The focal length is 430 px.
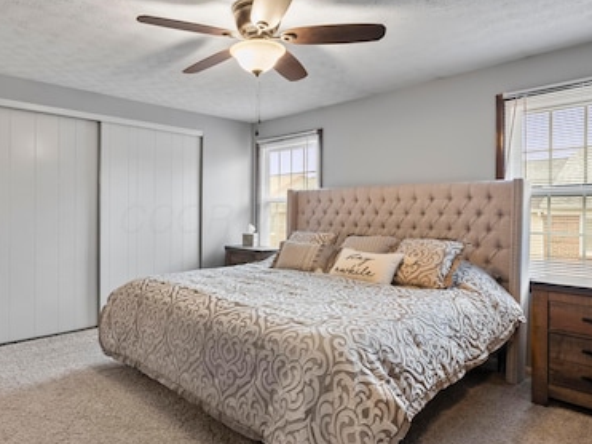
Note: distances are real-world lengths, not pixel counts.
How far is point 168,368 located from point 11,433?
34.3 inches

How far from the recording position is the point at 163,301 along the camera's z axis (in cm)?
258

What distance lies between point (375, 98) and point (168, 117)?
2165mm

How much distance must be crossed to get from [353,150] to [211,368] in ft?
9.77

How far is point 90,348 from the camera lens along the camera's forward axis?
3.46 m

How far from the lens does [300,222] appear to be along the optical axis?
4.76 m

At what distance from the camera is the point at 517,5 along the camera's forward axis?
8.77 feet

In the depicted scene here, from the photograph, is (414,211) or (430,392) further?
(414,211)

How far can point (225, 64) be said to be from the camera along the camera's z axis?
3.36m

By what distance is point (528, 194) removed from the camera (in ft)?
11.4

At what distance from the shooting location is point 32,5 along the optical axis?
226 centimetres

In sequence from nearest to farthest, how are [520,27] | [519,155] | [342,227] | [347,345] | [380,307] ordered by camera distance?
[347,345]
[380,307]
[520,27]
[519,155]
[342,227]

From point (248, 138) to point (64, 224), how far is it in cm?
254

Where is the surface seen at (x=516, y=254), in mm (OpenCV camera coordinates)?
(1502, 228, 3385)

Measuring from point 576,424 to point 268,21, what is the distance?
2.72m

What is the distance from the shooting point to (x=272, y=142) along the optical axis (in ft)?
17.7

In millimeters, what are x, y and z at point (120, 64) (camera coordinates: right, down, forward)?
(-1401, -1250, 3249)

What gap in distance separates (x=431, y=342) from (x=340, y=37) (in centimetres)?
156

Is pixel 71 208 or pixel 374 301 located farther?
pixel 71 208

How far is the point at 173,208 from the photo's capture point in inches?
187

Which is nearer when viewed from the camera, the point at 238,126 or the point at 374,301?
the point at 374,301

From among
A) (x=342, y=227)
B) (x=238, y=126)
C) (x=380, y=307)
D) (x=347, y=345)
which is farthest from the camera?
(x=238, y=126)

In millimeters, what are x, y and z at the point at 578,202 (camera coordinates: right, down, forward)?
(1932, -144, 3456)
